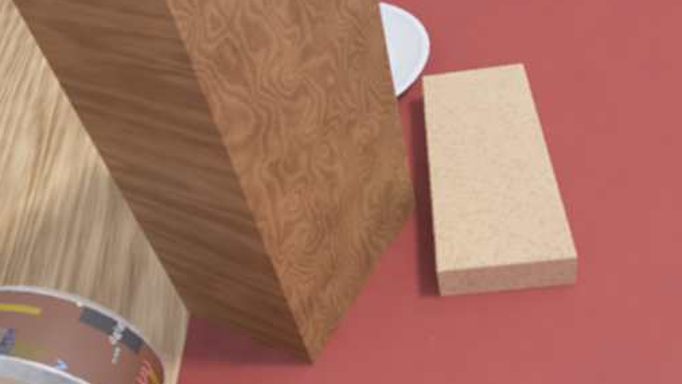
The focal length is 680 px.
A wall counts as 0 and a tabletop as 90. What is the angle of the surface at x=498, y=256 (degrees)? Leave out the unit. 88
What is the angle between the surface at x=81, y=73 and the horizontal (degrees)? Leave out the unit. 90
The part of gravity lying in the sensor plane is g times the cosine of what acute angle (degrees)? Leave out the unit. 42
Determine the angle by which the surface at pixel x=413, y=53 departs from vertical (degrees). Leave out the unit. 63
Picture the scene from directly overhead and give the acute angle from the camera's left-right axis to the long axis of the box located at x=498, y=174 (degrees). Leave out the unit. 87
